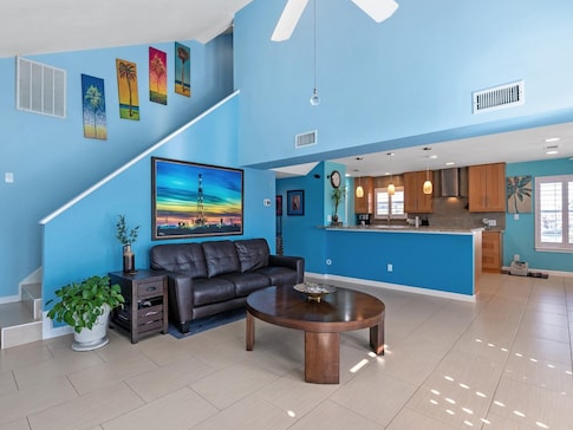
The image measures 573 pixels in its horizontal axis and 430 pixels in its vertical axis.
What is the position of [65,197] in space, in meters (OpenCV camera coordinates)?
(-3.11, -0.24, 4.02)

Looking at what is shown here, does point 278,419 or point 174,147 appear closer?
point 278,419

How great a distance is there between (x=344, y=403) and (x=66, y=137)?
4.62 m

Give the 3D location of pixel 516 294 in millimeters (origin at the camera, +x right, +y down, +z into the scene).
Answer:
(3676, 1287, 5230)

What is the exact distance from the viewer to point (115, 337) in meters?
3.10

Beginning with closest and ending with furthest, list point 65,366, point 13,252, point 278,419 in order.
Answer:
point 278,419, point 65,366, point 13,252

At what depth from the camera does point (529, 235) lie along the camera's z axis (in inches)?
286

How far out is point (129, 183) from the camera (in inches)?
142

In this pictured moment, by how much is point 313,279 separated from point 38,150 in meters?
5.03

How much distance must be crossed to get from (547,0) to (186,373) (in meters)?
4.25

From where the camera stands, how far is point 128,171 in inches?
142

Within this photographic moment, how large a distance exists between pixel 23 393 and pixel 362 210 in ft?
28.3

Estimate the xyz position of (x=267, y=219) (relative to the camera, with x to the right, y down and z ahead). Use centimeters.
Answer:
(-37, 8, 552)

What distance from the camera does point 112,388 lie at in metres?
2.16

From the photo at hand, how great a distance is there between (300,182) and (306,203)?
50 centimetres

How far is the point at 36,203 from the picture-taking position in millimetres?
3785

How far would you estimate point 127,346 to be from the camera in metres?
2.87

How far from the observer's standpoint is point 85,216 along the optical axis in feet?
10.7

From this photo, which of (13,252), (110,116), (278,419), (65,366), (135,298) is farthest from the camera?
(110,116)

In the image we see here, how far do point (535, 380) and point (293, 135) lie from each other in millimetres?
3485

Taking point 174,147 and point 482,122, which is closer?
point 482,122

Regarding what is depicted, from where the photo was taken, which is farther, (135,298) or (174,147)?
(174,147)

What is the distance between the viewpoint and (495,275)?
6925mm
